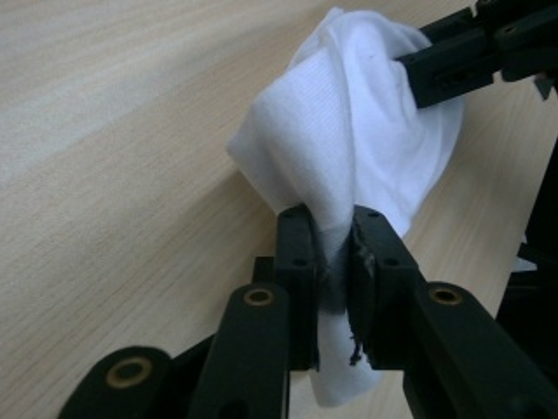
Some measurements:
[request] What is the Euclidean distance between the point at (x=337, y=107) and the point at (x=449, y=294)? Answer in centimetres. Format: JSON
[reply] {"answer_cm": 5.1}
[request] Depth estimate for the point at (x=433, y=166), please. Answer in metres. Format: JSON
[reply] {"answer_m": 0.169}
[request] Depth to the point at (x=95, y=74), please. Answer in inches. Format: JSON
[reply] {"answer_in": 4.7}
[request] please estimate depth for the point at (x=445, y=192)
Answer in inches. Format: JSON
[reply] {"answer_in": 8.3}
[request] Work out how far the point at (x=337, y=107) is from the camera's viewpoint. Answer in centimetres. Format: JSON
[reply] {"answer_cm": 9.2}
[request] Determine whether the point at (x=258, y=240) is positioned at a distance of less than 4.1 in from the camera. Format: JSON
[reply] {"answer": false}
